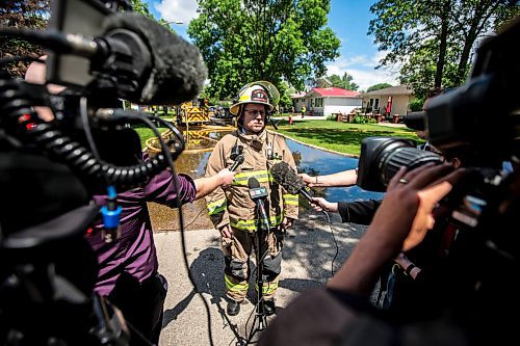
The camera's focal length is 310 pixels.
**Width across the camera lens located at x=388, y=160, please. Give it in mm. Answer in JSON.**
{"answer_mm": 96}

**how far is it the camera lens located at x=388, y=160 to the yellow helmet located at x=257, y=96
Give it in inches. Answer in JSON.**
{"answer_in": 40}

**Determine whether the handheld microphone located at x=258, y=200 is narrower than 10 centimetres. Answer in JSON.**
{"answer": true}

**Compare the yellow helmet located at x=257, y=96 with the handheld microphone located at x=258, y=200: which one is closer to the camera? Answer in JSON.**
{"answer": "handheld microphone"}

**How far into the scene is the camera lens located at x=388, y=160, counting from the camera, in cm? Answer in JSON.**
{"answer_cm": 74}

